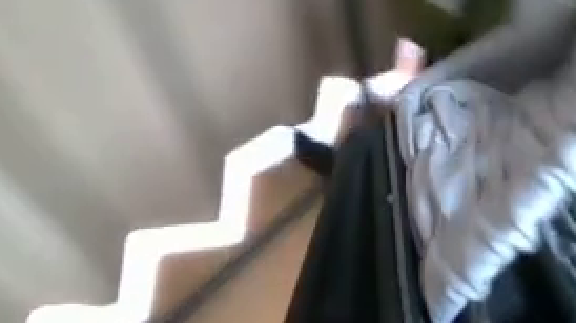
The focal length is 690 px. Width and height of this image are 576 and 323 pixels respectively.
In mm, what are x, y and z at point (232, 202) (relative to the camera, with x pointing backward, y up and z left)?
(-1097, -63, 85)

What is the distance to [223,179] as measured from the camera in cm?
106.7

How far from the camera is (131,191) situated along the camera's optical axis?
0.96m

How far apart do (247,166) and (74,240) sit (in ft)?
0.97

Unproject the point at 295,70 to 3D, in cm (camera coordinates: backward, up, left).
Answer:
(-104.2, 13.8, -1.2)

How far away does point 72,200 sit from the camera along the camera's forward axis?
88.5 centimetres

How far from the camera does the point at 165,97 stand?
893 mm

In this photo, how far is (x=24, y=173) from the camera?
805 mm

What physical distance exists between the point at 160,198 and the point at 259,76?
223mm

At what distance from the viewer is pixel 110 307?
3.329 feet

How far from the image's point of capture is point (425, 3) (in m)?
0.67

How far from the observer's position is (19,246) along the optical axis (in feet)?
2.81

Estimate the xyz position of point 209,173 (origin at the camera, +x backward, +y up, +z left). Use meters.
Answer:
(-1.023, -0.016, 0.112)

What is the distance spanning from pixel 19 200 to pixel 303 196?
1.420ft

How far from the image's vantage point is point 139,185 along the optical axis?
0.96m

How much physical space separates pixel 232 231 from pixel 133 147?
243mm
